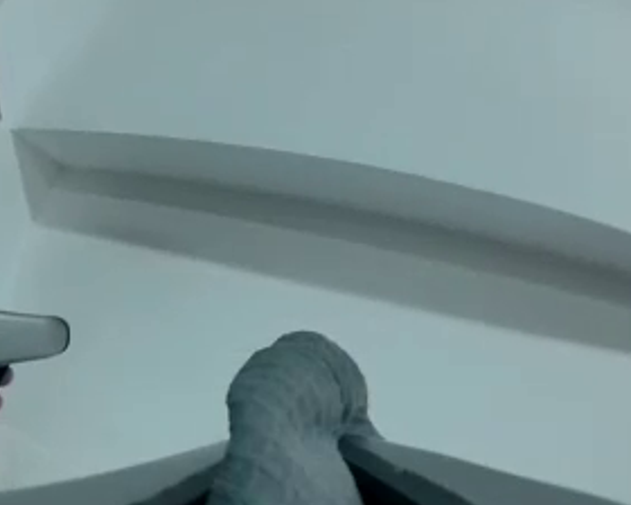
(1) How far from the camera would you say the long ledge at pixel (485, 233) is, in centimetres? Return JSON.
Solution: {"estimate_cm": 55.8}
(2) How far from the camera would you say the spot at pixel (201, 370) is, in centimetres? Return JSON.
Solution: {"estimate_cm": 52.5}
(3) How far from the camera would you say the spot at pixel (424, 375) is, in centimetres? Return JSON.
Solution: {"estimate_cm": 51.1}
